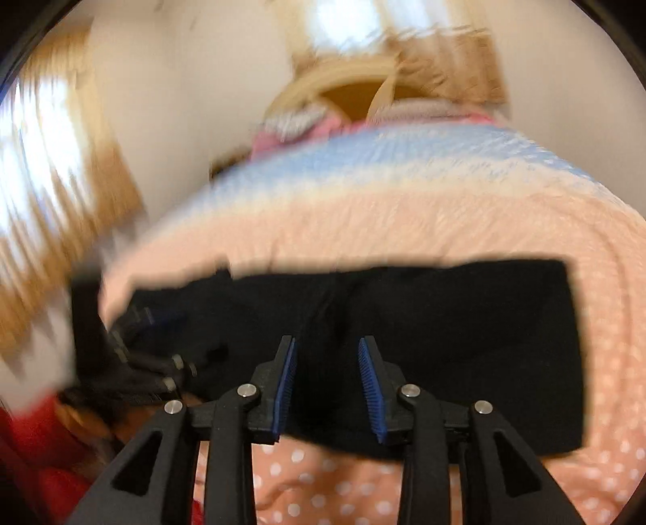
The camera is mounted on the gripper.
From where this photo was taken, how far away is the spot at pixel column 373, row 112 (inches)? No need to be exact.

56 in

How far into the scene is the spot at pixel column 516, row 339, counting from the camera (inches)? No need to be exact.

5 in

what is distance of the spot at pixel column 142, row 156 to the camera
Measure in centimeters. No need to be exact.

134 cm

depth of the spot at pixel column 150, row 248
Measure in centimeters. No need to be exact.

57 cm

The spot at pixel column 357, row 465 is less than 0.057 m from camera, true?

no

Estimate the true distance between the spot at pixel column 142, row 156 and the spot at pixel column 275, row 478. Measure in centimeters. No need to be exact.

213 cm

